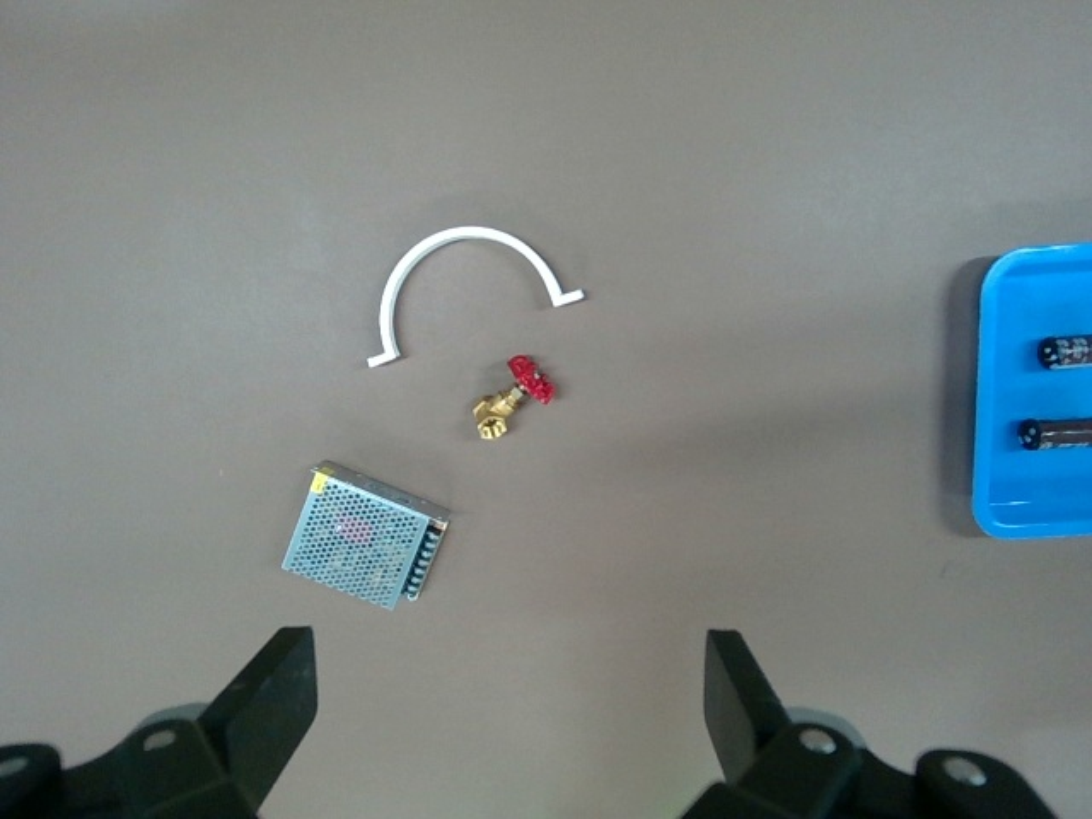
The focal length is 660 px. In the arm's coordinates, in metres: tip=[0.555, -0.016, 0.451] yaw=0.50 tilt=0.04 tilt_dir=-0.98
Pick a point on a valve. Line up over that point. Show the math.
Valve: pixel (495, 410)
Spot straight below the gripper: (539, 422)
Gap right in the image ≈ -0.038 m
Gap up in the image ≈ 0.016 m
Image right, in the arm's axes = (cos(yaw), sin(yaw)) = (cos(0.50), sin(0.50)) = (0.878, 0.479)
Image up, in the arm's axes = (-sin(yaw), cos(yaw)) = (-0.479, 0.878)
Move = gap right × image right + gap up × image up = -0.038 × (0.878, 0.479) + 0.016 × (-0.479, 0.878) = (-0.041, -0.004) m
New position = tip + move = (0.555, -0.016) + (-0.041, -0.004) = (0.514, -0.020) m
Distance to move = √((-0.041)² + (-0.004)²) = 0.041 m
Lined up before the move (within 0.02 m)? 0.041 ≥ 0.02, so no
